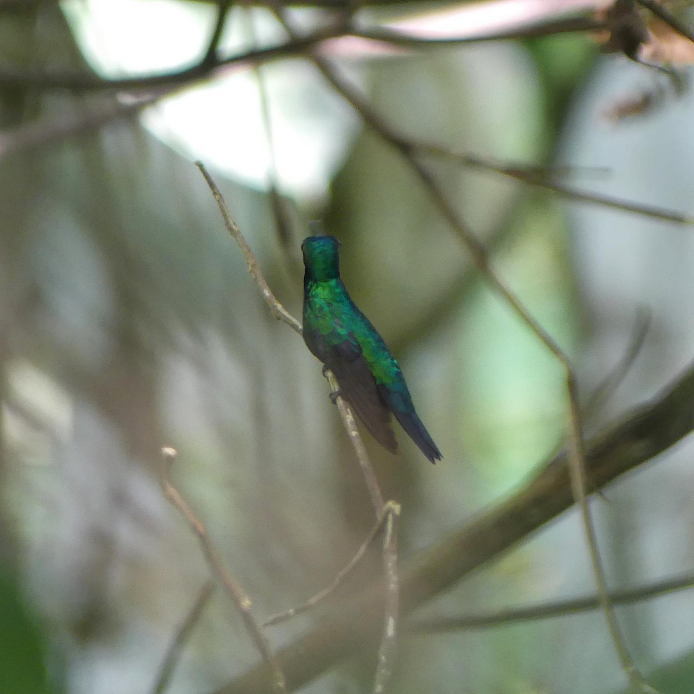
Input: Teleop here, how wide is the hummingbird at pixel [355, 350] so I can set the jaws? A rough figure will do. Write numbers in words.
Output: two centimetres
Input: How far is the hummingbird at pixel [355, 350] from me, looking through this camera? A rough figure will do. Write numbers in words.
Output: forty-three centimetres
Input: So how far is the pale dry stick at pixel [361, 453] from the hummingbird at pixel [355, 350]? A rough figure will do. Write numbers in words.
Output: four centimetres
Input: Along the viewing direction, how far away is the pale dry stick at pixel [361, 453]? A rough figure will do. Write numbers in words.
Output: forty-one centimetres
